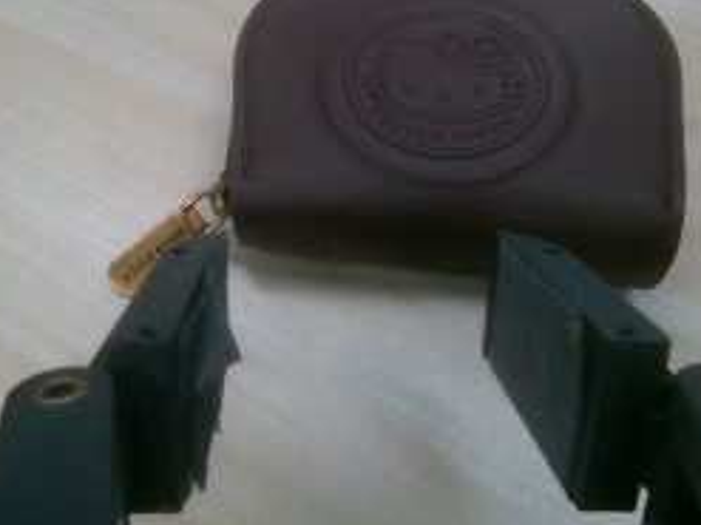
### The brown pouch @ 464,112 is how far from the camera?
14.3 cm

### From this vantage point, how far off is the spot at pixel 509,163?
13.7 cm

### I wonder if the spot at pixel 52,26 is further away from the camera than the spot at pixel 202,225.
yes

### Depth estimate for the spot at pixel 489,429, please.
13.6 cm

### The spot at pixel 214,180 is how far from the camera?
16.2 cm

